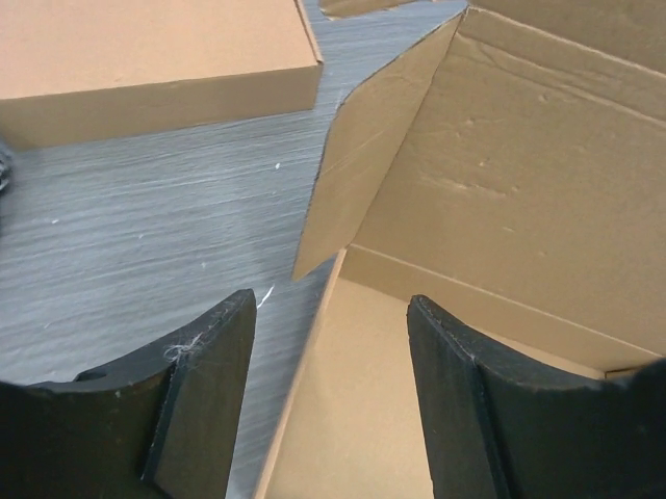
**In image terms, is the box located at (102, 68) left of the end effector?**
yes

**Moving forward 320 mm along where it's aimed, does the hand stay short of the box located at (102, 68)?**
no

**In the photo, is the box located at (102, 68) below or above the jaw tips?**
above

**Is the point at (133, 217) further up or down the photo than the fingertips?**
up

